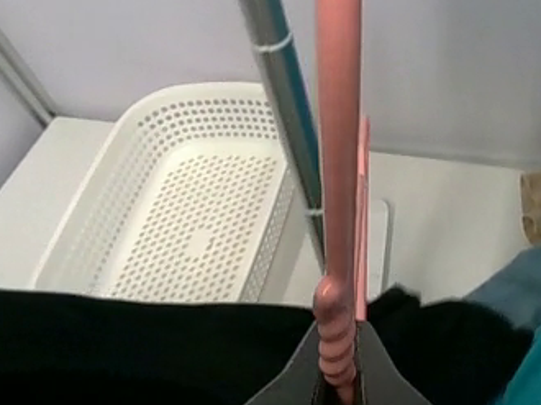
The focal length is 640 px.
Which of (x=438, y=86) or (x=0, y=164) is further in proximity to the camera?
(x=0, y=164)

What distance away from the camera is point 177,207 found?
80.6 cm

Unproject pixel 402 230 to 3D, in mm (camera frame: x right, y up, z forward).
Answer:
(144, -30, 689)

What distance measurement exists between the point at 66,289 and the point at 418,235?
0.385 meters

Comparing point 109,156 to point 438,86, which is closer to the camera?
point 438,86

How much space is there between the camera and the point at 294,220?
72.2 centimetres

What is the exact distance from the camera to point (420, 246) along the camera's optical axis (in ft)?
2.198

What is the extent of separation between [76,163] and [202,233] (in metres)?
0.261

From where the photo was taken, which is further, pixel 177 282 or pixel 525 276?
pixel 177 282

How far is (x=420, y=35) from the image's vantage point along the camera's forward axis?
63.5 centimetres

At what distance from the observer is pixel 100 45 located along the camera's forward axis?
84.7 centimetres

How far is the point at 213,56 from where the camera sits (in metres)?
0.779

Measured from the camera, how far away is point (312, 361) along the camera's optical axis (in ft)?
0.367

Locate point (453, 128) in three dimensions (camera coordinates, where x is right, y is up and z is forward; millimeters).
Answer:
(208, 84, 717)

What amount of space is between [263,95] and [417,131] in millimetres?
187

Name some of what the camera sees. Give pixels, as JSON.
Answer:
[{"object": "black t-shirt", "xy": [33, 358]}]

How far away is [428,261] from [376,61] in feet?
0.719

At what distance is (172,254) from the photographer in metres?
0.760
